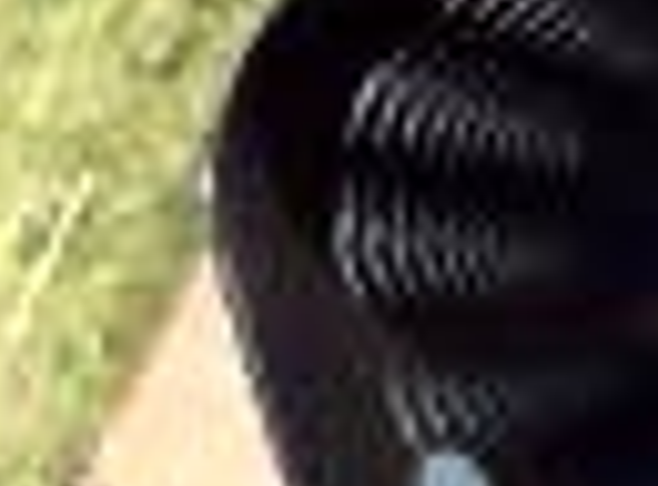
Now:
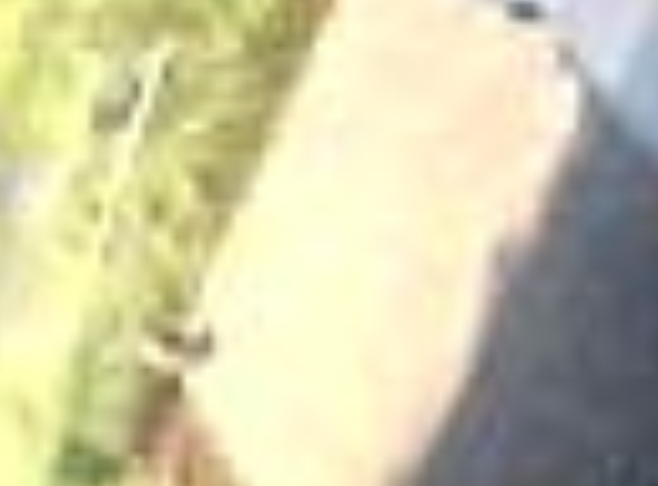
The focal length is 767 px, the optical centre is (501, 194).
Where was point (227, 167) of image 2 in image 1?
[131, 327]
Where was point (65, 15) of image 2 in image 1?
[11, 127]
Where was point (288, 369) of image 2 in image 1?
out of view
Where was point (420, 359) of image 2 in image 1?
out of view
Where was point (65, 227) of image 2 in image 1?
out of view
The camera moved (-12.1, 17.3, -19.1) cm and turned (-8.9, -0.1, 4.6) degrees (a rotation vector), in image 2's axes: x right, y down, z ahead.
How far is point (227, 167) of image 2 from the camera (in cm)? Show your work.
In image 1: (131, 327)
Lens distortion: too large to triangulate
Estimated depth ≈ 177.1 cm
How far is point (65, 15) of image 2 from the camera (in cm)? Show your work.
In image 1: (11, 127)
Lens distortion: too large to triangulate
Estimated depth ≈ 228.9 cm
